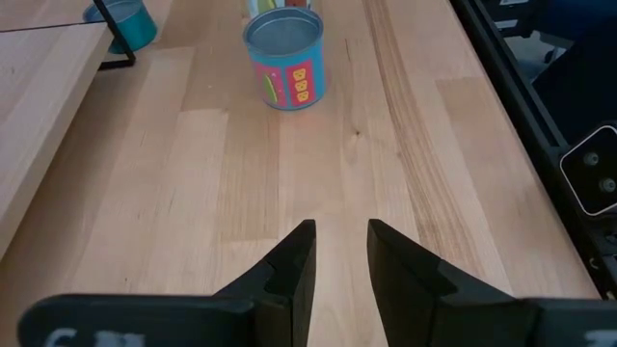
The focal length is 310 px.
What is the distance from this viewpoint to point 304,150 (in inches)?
10.01

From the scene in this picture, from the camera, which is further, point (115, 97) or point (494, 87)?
point (115, 97)

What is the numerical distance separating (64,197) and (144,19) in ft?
0.677

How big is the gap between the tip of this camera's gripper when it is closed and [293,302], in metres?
0.053

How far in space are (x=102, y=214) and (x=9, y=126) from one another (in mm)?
94

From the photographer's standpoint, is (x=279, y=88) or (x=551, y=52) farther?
(x=551, y=52)

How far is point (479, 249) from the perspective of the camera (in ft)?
0.676

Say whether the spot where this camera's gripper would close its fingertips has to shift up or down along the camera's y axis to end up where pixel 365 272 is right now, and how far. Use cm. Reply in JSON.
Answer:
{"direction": "down", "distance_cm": 4.3}

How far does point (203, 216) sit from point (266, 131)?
3.45 inches

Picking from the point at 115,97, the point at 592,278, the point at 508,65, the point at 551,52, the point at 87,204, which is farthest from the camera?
the point at 551,52

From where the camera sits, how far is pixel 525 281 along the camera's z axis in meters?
0.194

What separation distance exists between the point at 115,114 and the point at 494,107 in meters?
0.341

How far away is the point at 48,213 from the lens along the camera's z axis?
0.241m

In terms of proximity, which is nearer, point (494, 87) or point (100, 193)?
point (100, 193)

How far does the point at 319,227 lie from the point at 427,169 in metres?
0.094

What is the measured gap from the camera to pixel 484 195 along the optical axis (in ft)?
0.734

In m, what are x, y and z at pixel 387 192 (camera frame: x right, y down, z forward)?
(0.056, 0.011, 0.230)

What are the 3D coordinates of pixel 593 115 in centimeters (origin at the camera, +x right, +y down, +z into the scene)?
(37.0, -8.1, 40.5)

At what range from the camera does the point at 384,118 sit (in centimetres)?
26.5

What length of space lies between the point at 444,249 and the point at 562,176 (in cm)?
9.3

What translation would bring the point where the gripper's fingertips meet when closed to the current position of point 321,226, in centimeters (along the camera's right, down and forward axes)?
(-0.3, 1.6, 11.0)

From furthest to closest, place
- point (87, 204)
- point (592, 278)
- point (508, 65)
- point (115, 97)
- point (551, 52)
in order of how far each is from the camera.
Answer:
point (551, 52) > point (115, 97) > point (508, 65) > point (87, 204) > point (592, 278)

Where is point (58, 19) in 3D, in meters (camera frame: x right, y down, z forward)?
(-0.323, -0.201, 0.395)

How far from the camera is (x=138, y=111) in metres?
0.294

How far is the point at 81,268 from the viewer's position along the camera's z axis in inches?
8.49

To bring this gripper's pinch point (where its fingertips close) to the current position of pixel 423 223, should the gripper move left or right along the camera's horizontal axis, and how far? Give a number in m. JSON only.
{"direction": "right", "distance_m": 0.068}

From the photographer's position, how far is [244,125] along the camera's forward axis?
0.895 ft
